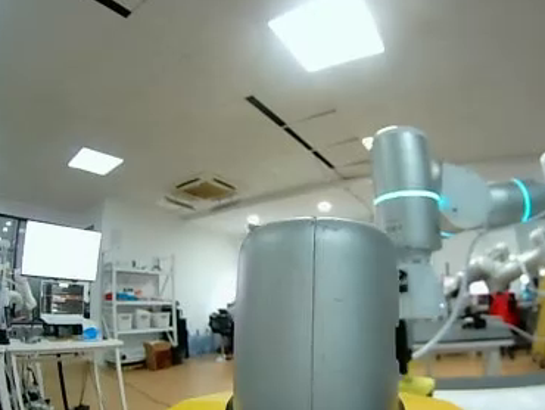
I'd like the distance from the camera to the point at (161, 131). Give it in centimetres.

302.3cm.

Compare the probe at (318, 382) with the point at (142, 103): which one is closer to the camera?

The probe at (318, 382).

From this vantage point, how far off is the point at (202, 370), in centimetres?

381.6cm.

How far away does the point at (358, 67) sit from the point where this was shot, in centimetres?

218.2cm.

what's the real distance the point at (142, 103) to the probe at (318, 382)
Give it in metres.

2.930m.

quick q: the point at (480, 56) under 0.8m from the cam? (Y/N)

N.

